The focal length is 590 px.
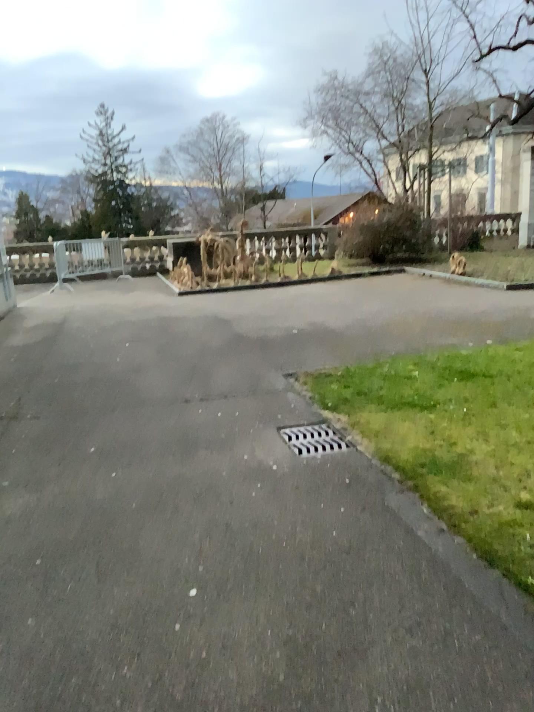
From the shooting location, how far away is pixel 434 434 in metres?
3.88

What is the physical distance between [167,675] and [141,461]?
6.10 feet

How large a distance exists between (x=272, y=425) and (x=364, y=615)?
2141mm

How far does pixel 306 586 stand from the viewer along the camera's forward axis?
2424mm

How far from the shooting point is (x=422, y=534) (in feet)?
9.06

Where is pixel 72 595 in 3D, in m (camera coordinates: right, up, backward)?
(-0.80, -1.02, -2.43)

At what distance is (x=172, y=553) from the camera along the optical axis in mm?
2709

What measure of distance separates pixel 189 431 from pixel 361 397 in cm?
143

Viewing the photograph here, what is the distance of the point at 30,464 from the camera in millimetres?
3756

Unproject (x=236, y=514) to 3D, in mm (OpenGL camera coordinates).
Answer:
(-151, -856, -3045)

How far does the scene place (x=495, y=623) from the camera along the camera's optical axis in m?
2.16

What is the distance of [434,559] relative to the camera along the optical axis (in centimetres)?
257

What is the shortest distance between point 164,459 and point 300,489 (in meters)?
0.98

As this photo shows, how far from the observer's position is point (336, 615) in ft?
7.38

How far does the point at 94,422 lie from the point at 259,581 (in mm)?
2384

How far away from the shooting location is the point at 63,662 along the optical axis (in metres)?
2.08

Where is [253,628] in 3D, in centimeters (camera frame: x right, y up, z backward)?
(-5, -104, -219)

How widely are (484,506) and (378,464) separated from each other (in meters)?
0.76
